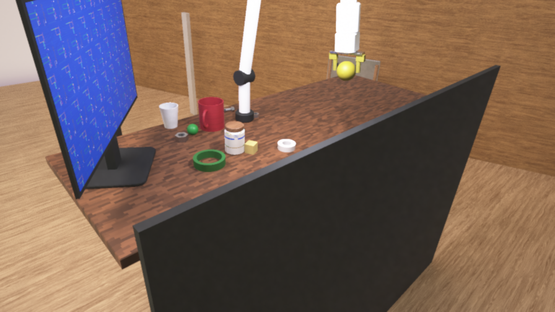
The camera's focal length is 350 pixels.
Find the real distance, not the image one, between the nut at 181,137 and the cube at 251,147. Just about 25 centimetres.
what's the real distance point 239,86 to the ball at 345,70 That's roughly 45 centimetres.
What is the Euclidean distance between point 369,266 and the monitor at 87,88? About 106 centimetres apart.
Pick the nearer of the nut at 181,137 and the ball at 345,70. The ball is closer to the camera.
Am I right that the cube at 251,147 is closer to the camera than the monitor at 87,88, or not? No
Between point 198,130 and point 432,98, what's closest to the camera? The closer one is point 432,98.
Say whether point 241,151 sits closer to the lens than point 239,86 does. Yes
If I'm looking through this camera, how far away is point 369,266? 127 centimetres.
